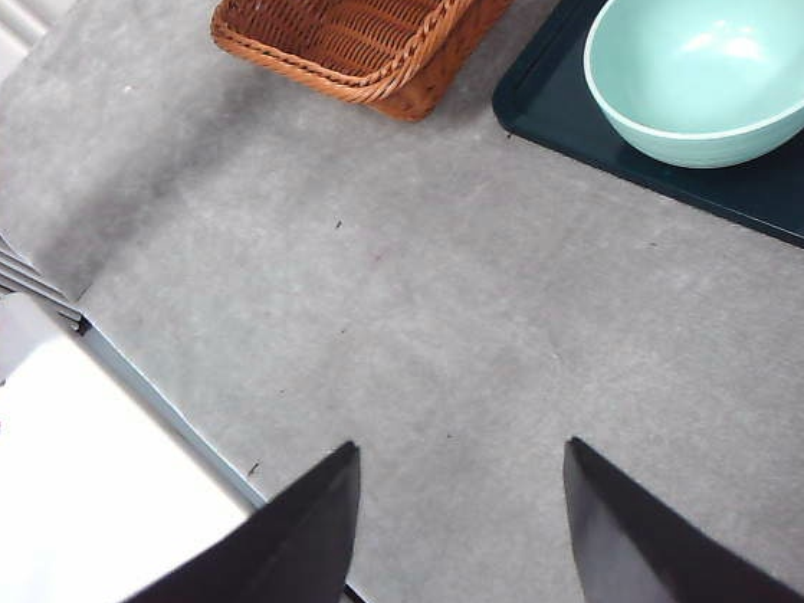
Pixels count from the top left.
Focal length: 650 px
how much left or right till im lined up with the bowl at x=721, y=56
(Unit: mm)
Probably 143 mm to the right.
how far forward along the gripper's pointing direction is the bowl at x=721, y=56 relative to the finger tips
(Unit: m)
0.278 m from the fingertips.
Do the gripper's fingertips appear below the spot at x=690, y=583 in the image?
No.
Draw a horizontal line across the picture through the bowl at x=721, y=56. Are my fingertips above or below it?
The fingertips appear below the bowl at x=721, y=56 in the picture.
